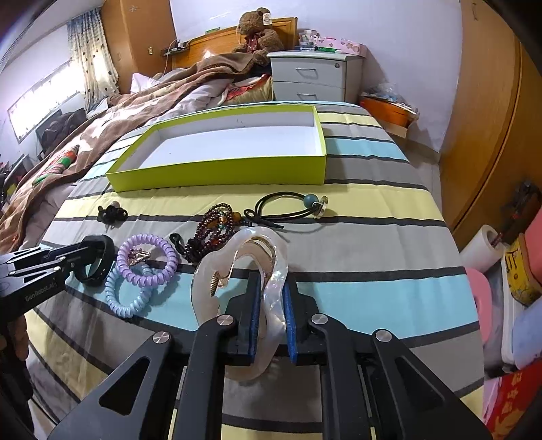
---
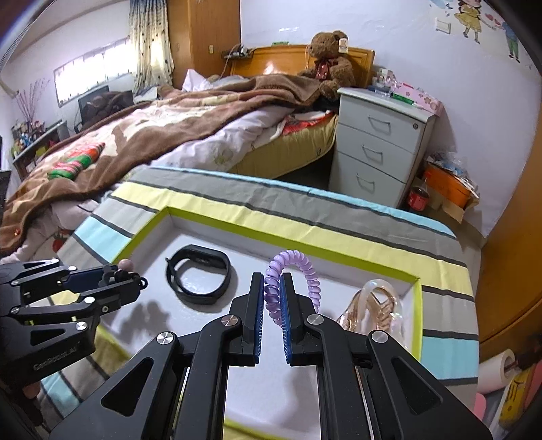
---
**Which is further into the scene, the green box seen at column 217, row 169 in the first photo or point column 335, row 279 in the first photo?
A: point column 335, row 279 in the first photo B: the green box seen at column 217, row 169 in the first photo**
B

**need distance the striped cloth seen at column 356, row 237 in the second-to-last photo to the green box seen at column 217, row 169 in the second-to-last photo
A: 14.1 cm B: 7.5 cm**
A

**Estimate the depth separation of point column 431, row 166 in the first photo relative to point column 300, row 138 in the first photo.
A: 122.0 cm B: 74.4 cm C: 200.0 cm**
B

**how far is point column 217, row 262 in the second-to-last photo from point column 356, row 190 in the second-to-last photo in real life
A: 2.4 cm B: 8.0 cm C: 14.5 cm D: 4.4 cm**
C

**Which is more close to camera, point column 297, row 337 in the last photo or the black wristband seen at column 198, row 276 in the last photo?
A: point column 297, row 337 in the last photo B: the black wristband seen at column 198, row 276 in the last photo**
A

